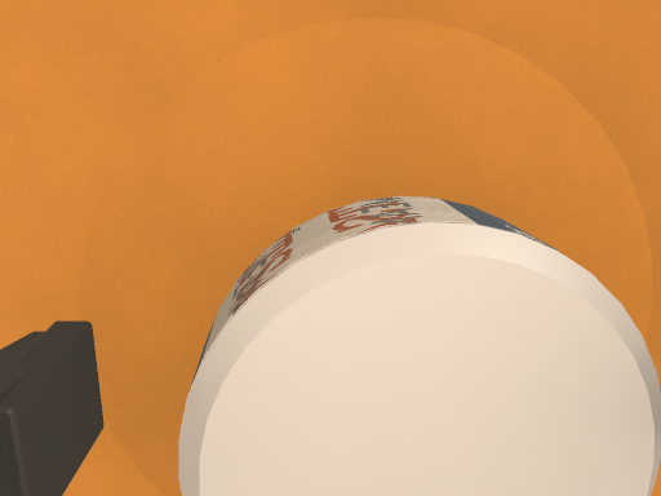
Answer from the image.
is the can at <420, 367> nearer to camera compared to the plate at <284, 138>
Yes.
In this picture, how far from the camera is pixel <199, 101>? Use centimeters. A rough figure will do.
Approximately 12cm.
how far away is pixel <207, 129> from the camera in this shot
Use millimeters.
Somewhere near 121mm.
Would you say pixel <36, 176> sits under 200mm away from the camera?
Yes.
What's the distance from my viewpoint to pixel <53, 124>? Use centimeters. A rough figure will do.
11cm.
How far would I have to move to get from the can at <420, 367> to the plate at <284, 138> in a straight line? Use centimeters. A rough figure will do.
Around 5cm, point to point.
